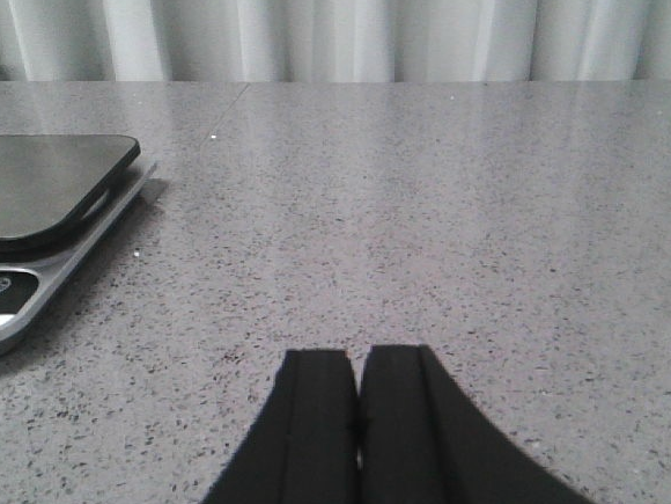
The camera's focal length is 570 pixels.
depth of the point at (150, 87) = 65 centimeters
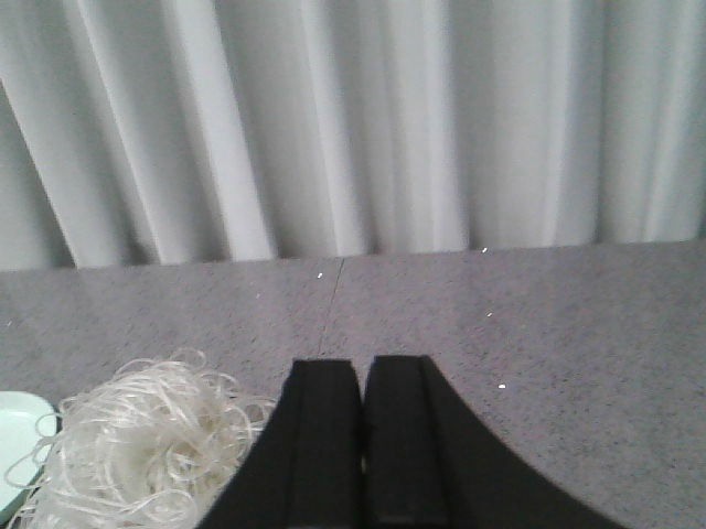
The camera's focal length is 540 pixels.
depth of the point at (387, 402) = 9 centimeters
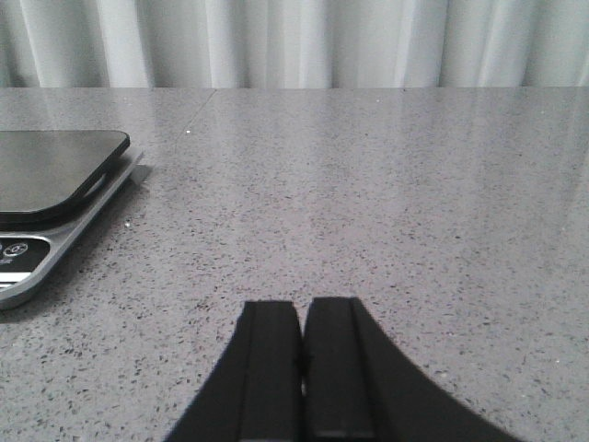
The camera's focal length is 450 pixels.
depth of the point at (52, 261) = 25 centimeters
